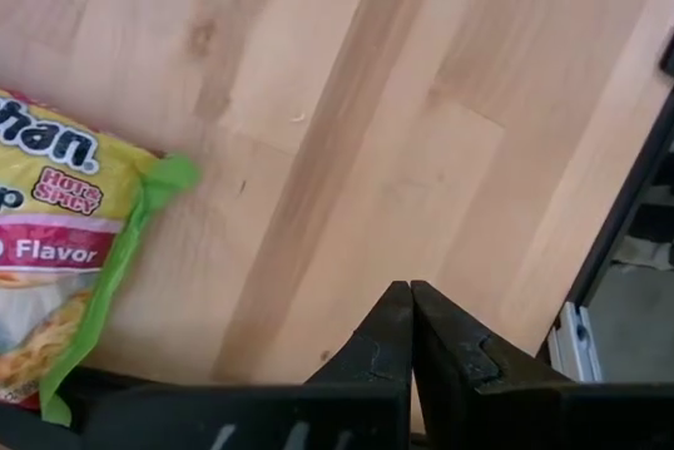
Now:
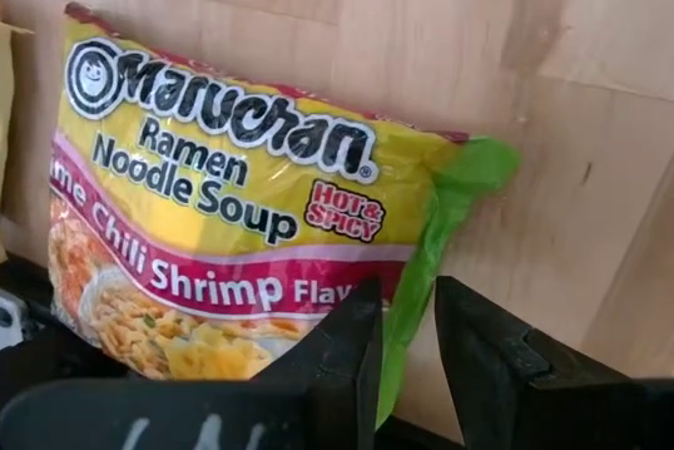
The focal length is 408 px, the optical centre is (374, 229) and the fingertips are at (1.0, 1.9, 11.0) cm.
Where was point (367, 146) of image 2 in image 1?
[91, 149]
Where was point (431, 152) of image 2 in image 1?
[140, 160]
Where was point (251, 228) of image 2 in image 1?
out of view
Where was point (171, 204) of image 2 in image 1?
out of view
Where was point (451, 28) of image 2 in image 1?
[160, 84]
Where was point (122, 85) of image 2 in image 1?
out of view
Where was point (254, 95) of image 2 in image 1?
out of view
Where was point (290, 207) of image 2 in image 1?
[18, 184]
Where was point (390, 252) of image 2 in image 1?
[104, 225]
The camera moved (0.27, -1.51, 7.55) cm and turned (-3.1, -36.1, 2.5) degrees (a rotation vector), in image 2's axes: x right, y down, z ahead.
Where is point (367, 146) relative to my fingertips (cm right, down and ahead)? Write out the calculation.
Match in image 1: (91, 149)
Lens distortion: small, but the shift is too small to rely on once the turn is undone
Estimated depth ≈ 9.2 cm
Right of the camera = (x - centre x) * depth / focal length = (367 - 374) * 9.2 / 408 = -0.2 cm
Down from the camera = (y - centre y) * depth / focal length = (146 - 229) * 9.2 / 408 = -1.9 cm
From the fingertips = (right, down, depth) - fingertips = (-0.2, -1.9, 9.2) - (1.0, 1.9, 11.0) = (-1.2, -3.8, -1.8) cm
Between the fingers? no
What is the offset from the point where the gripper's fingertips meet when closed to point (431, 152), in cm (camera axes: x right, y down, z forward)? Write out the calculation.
Match in image 1: (140, 160)
Lens distortion: small, but the shift is too small to rely on once the turn is undone
Estimated depth ≈ 9.3 cm
Right of the camera = (x - centre x) * depth / focal length = (431 - 374) * 9.3 / 408 = 1.3 cm
Down from the camera = (y - centre y) * depth / focal length = (152 - 229) * 9.3 / 408 = -1.8 cm
From the fingertips = (right, down, depth) - fingertips = (1.3, -1.8, 9.3) - (1.0, 1.9, 11.0) = (0.3, -3.7, -1.7) cm
Between the fingers? no
